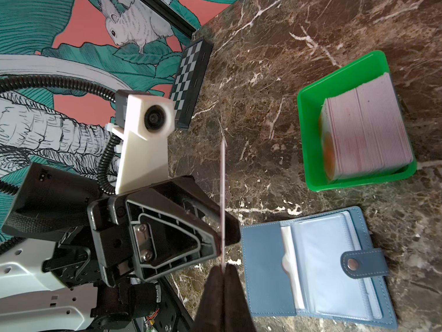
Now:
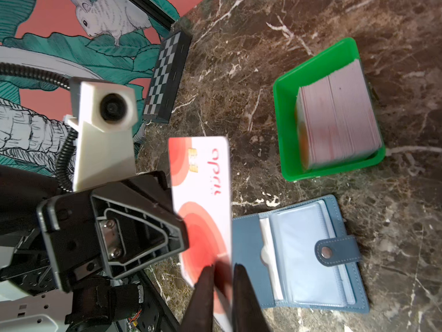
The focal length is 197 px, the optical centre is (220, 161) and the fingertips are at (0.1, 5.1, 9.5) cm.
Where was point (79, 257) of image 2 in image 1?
[123, 255]
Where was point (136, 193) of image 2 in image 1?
[169, 199]
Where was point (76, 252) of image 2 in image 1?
[120, 250]
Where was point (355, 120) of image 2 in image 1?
[385, 133]
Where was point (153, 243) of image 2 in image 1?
[184, 248]
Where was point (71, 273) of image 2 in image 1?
[115, 268]
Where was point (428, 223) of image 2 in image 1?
out of view
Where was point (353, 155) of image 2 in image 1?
[382, 168]
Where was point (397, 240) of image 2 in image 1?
[428, 256]
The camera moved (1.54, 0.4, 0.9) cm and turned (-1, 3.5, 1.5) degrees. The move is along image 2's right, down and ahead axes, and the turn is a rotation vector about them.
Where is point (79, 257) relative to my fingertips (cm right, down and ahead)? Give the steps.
In image 1: (123, 255)
Lens distortion: small
Corrected for the turn = (123, 255) rotated by (1, -3.5, -1.5) degrees = (111, 256)
Parallax in x = 111 - 79 = 32 px
Pixels from centre = 111 - 220 = -109 px
Depth = (focal length · move right - pixels from centre · move ahead) / parallax = (197 · 1.54 - (-109) · 0.9) / 32 = (303.38 - (-98.1)) / 32 = 401.48 / 32 = 12.5 cm
Right of the camera ≈ -8.9 cm
Down from the camera ≈ 5.7 cm
From the fingertips = (right, down, depth) - fingertips = (-8.9, 5.7, 12.5) - (0.1, 5.1, 9.5) = (-9.0, 0.6, 3.0) cm
Between the fingers? no
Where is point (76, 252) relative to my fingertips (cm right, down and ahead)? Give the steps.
In image 1: (120, 250)
Lens distortion: small
Corrected for the turn = (120, 250) rotated by (1, -3.5, -1.5) degrees = (108, 252)
Parallax in x = 108 - 76 = 32 px
Pixels from centre = 108 - 220 = -112 px
Depth = (focal length · move right - pixels from centre · move ahead) / parallax = (197 · 1.54 - (-112) · 0.9) / 32 = (303.38 - (-100.8)) / 32 = 404.18 / 32 = 12.6 cm
Right of the camera ≈ -9.2 cm
Down from the camera ≈ 5.4 cm
From the fingertips = (right, down, depth) - fingertips = (-9.2, 5.4, 12.6) - (0.1, 5.1, 9.5) = (-9.3, 0.3, 3.1) cm
Between the fingers? no
